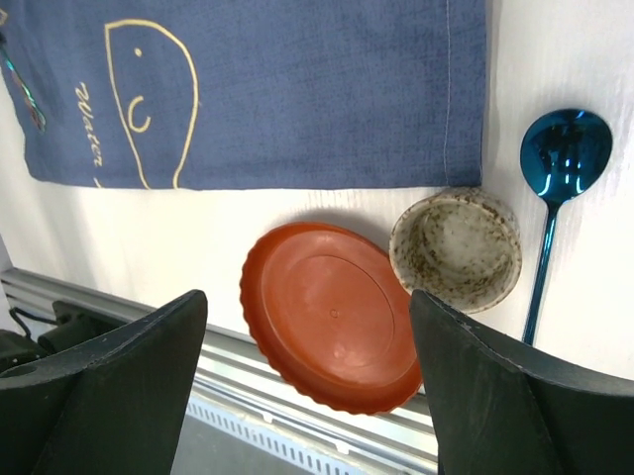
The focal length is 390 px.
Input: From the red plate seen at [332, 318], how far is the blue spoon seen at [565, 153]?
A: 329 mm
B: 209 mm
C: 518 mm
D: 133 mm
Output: B
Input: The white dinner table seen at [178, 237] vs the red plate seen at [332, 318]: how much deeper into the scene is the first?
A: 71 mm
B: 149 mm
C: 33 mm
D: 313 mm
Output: A
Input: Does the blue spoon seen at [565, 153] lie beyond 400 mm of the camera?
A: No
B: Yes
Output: A
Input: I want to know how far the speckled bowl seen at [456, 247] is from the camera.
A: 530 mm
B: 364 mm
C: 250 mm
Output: C
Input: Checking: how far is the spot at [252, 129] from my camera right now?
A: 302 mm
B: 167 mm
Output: A
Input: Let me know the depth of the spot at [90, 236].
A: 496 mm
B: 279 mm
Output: A
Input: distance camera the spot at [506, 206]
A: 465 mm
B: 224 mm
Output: B
